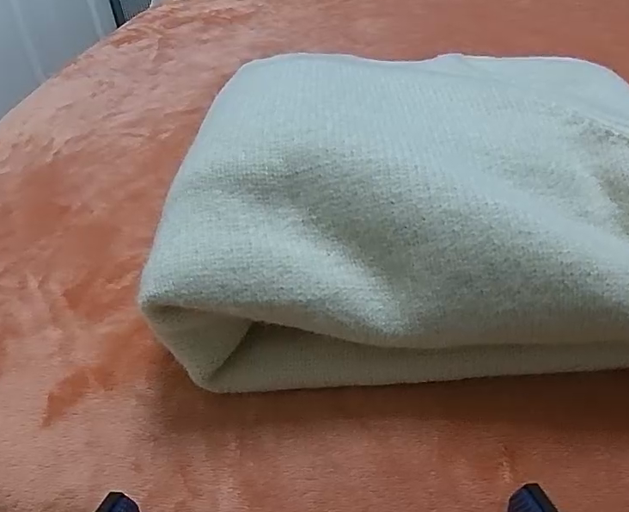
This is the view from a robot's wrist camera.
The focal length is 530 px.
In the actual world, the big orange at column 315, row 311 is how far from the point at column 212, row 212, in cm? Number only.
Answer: Not visible.
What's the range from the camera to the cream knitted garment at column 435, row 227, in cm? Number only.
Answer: 18.2
